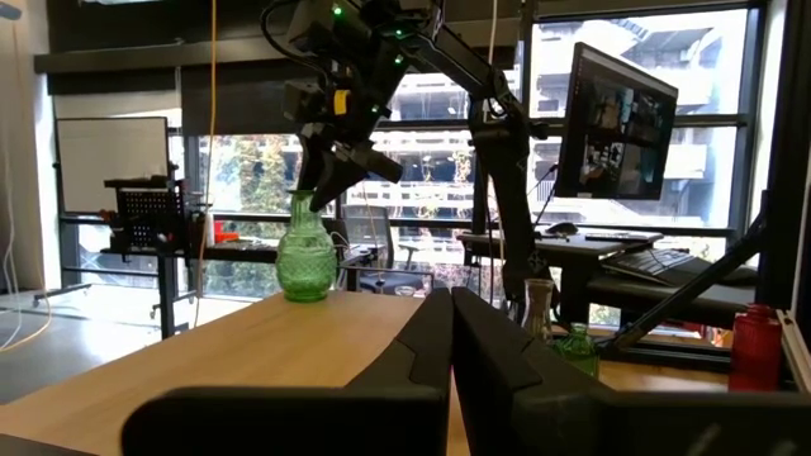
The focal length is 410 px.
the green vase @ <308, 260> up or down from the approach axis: down
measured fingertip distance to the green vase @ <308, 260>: 40cm
